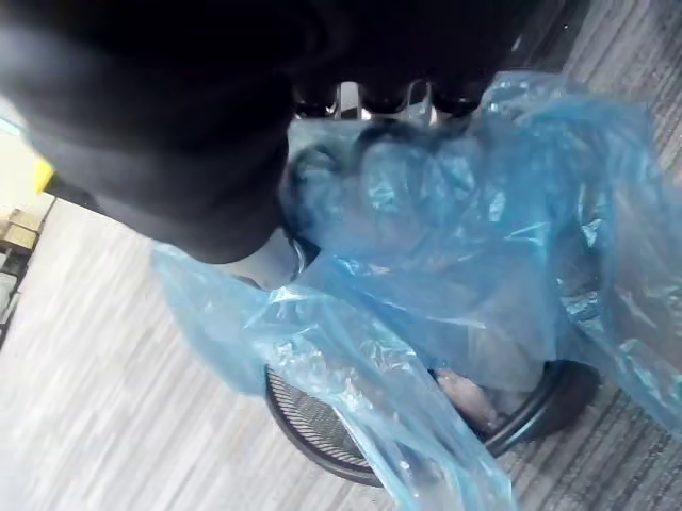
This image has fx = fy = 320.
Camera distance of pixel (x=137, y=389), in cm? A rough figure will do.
roughly 105 cm

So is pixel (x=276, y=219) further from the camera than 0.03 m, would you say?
yes

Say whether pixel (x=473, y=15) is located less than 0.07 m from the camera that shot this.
yes

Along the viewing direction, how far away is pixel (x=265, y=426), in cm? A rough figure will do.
roughly 62 cm

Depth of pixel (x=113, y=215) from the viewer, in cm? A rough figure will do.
roughly 6 cm

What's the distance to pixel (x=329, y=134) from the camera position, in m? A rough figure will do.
roughly 0.08 m

